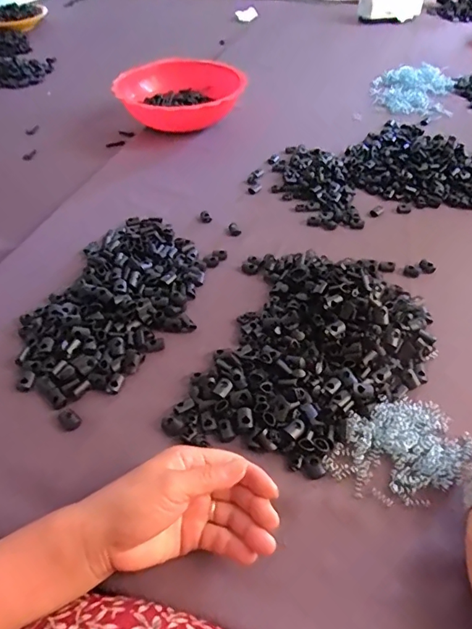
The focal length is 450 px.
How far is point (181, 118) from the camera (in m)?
0.871
